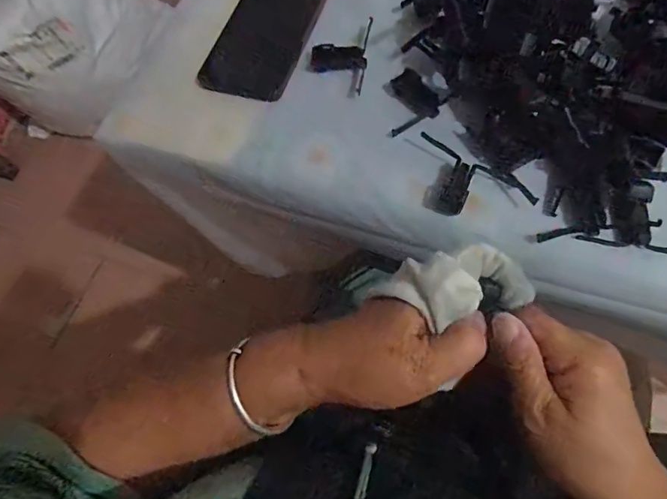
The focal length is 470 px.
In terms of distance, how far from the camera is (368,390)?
244 mm

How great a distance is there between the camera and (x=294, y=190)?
1.242 ft

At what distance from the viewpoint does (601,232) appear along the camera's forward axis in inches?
12.77

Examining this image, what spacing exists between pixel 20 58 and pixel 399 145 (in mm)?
766

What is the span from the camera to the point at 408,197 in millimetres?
364

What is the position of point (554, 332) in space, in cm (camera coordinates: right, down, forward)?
(11.7, 4.4, 23.6)

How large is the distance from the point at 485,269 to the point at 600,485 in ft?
0.387

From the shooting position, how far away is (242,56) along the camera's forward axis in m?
0.425

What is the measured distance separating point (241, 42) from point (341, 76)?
10.2 centimetres

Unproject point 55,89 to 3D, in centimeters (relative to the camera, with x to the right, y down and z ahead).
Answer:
(-50.1, -29.4, 90.7)

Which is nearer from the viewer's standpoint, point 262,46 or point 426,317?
point 426,317

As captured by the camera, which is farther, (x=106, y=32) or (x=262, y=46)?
(x=106, y=32)

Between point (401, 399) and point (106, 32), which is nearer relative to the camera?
point (401, 399)

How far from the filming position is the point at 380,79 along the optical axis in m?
0.399

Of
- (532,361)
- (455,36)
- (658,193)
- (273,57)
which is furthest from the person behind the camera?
(273,57)

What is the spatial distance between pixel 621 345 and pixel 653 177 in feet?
0.551

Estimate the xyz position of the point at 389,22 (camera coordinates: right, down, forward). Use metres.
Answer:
(0.053, -0.213, 0.426)

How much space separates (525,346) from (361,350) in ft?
0.285

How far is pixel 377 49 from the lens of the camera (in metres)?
0.412

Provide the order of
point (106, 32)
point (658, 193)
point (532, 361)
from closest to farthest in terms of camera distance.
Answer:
point (532, 361) < point (658, 193) < point (106, 32)

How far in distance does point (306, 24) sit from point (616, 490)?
42.7 centimetres

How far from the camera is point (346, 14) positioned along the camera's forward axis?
0.437 m

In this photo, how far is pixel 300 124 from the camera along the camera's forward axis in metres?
0.397
